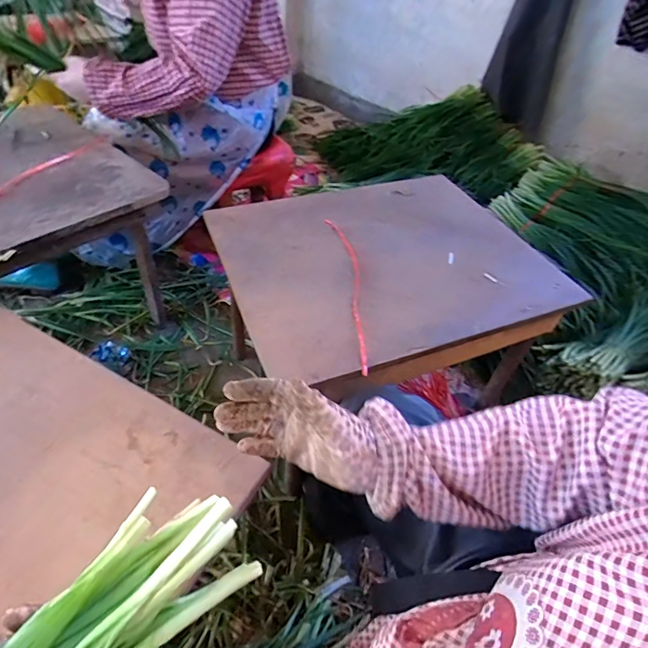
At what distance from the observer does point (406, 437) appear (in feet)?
1.132

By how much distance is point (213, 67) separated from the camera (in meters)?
0.894

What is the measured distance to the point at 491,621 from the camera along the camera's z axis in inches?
11.57

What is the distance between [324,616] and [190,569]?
51.4cm

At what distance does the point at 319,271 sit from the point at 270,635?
582 millimetres

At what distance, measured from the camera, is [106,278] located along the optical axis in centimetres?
120.5

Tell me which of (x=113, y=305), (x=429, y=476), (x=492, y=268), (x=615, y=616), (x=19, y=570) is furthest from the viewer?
(x=113, y=305)

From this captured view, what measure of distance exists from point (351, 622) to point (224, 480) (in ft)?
1.229

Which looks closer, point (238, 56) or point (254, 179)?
point (238, 56)

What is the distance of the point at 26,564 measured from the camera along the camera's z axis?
42.9 centimetres

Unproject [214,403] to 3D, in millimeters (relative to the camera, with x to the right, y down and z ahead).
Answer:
(-259, 188, 986)

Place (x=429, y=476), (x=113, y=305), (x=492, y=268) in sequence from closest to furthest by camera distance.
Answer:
(x=429, y=476) < (x=492, y=268) < (x=113, y=305)

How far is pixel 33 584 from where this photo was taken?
41.3 centimetres

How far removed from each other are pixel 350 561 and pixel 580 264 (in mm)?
1000

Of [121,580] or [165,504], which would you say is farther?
[165,504]

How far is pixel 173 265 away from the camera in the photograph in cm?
127.7

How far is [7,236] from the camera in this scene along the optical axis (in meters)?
0.704

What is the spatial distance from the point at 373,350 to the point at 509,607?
0.371 meters

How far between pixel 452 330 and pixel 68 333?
95.6cm

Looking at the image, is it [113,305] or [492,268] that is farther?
[113,305]

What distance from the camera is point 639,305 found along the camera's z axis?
3.659ft

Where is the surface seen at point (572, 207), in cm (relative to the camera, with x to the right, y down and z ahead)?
(80.7, -37.9, 135.3)

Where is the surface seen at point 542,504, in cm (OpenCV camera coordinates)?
(17.8, 14.7, 34.0)
